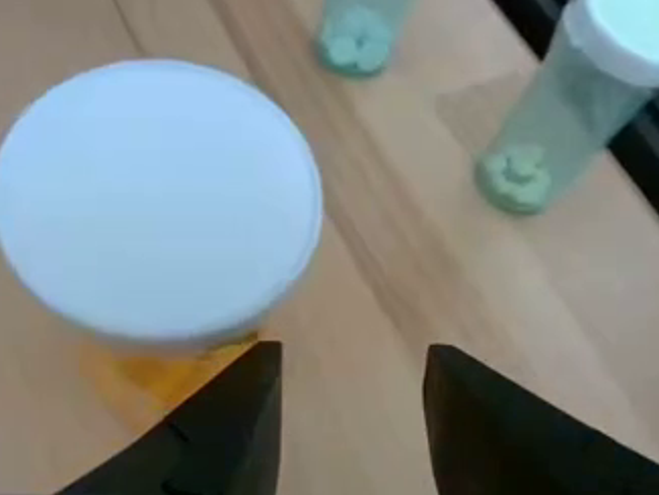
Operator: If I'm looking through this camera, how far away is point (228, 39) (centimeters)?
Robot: Roughly 19.8 centimeters.
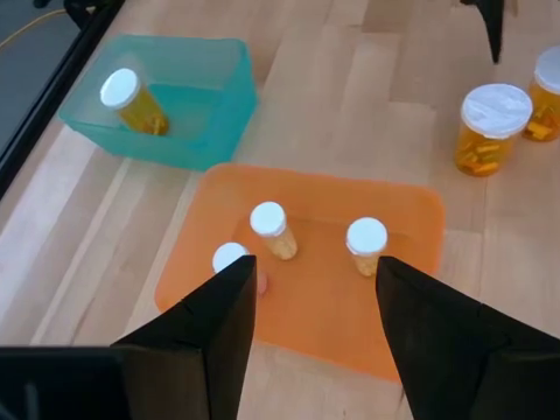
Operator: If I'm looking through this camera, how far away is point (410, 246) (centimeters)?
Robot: Roughly 31.1 centimeters.
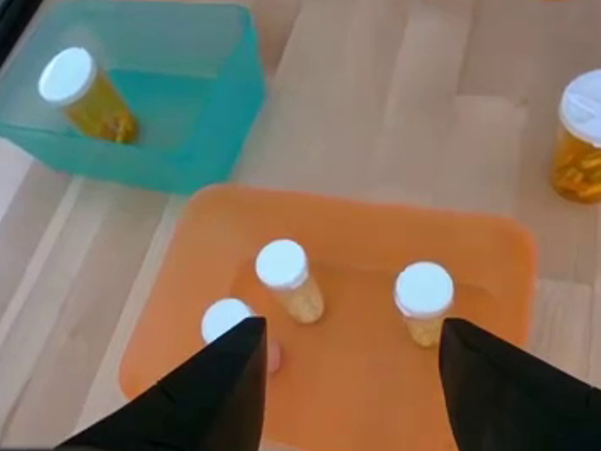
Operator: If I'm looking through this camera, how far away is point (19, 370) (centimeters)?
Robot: Roughly 36.4 centimeters.
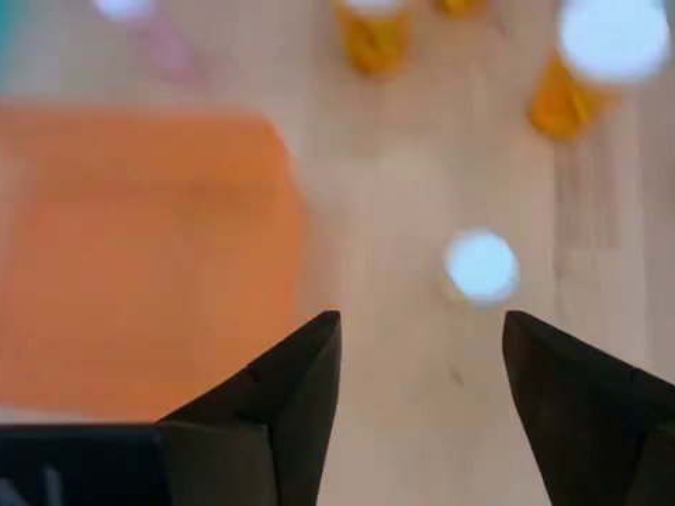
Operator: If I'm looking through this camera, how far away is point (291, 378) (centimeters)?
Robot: Roughly 7.1 centimeters.
